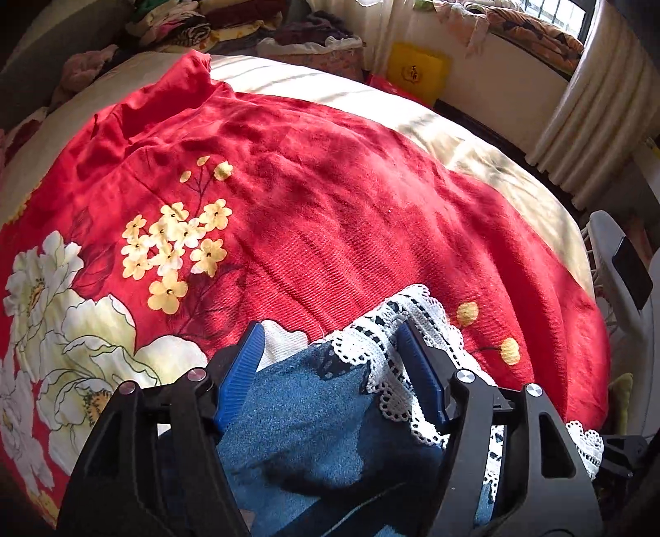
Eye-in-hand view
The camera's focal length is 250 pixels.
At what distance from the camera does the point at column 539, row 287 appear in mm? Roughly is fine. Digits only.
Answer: 132
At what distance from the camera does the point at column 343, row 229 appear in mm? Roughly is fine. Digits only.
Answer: 153
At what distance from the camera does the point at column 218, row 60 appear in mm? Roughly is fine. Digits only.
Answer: 419
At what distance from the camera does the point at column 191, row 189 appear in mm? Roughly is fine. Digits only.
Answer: 176
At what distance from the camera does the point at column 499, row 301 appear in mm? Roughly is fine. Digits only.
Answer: 138
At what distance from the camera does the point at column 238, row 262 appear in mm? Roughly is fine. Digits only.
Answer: 148
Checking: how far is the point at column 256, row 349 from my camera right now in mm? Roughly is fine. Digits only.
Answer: 102
